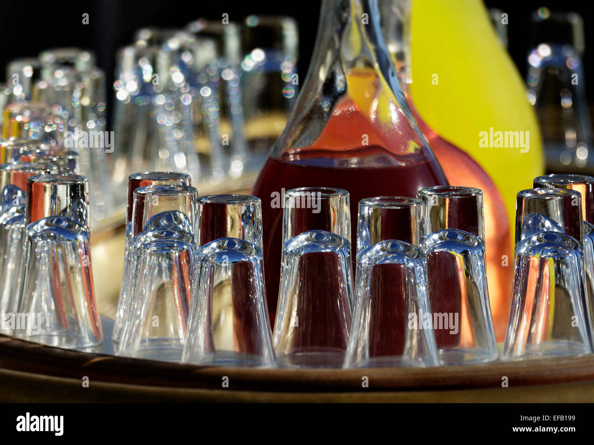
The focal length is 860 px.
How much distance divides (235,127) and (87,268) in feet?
2.22

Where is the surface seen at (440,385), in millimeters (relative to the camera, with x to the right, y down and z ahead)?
(50, 57, 302)

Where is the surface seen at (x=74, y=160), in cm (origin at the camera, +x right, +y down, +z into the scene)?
(-12, -3, 45)

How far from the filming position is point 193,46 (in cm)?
99

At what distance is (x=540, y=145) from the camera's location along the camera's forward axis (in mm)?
561

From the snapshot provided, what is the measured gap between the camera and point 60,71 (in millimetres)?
777

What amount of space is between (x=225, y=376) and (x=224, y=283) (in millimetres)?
45

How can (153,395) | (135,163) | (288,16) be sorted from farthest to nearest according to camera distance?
(288,16), (135,163), (153,395)

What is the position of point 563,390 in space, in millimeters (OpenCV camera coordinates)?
(95, 60, 307)

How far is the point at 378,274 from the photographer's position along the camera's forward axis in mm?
332

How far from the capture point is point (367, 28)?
43 centimetres

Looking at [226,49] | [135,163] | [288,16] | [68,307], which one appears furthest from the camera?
[288,16]

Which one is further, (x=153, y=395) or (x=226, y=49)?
(x=226, y=49)

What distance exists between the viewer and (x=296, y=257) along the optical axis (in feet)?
1.14

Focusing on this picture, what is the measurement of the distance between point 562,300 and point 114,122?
704 mm

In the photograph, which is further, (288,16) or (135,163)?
(288,16)

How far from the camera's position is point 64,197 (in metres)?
0.38

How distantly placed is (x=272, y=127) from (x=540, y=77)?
1.17 ft

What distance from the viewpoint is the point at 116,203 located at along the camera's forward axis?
75 cm

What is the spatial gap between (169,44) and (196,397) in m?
0.68

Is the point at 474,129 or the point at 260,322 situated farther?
the point at 474,129

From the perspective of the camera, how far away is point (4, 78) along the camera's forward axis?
176 cm

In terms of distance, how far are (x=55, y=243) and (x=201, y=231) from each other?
8cm
